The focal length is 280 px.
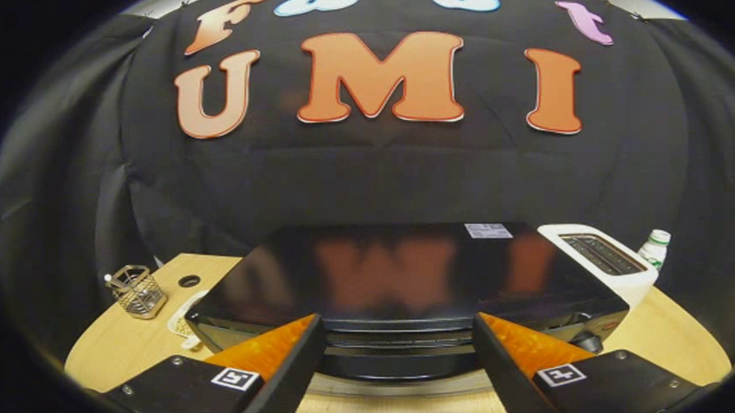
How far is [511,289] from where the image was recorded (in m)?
0.199

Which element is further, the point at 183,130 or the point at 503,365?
the point at 183,130

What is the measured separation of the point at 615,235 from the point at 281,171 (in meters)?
0.993

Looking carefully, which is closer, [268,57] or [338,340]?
[338,340]

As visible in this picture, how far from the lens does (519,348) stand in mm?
96

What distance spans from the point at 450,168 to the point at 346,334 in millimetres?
551

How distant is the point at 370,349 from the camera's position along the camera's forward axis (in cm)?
16.9

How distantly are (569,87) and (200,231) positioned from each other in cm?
117.5

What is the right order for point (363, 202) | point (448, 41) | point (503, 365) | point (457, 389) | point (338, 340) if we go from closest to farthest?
1. point (503, 365)
2. point (338, 340)
3. point (457, 389)
4. point (448, 41)
5. point (363, 202)

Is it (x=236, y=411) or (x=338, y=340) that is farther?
(x=338, y=340)

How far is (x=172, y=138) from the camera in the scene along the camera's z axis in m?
0.713

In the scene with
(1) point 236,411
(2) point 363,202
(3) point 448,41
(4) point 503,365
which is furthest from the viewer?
(2) point 363,202

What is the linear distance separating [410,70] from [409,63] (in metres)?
0.020

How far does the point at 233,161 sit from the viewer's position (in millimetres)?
713

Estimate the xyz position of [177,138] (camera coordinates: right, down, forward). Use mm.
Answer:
(-597, -249, 711)

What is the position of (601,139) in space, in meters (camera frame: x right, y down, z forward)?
(0.608, -0.222, 0.543)

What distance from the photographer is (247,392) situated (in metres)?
0.067

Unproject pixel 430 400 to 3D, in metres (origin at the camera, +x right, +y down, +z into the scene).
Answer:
(0.067, 0.262, 0.253)

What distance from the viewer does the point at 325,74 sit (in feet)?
1.926

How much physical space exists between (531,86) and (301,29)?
22.64 inches

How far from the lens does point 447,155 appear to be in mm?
627

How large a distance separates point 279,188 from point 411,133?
0.370 m

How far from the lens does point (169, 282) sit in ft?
1.956
